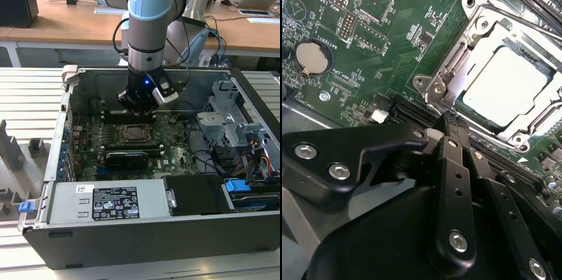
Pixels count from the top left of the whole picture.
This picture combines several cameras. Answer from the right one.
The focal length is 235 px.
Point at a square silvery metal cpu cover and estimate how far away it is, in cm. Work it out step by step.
Position in the image: (505, 82)
Edges: (485, 117), (527, 61)
Size in the image = √((527 - 485)² + (117 - 61)²) = 70 px
True size ≈ 4.3 cm
Distance = focal length × true size / size in the image = 235 × 4.3 / 70 = 14.4 cm
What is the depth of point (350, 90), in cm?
16.3
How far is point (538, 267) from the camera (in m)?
0.066
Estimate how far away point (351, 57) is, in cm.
15.1
